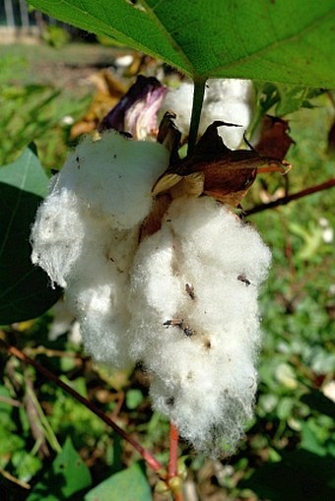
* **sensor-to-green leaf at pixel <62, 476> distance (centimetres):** 42.4
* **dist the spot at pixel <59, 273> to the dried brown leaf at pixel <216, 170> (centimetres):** 5.6
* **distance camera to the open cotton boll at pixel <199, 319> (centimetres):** 27.5
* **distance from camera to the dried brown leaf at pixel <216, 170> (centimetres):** 25.9
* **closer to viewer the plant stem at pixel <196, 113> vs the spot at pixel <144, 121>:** plant stem at pixel <196, 113>
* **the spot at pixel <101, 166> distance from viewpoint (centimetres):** 27.4
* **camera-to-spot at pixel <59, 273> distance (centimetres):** 28.1
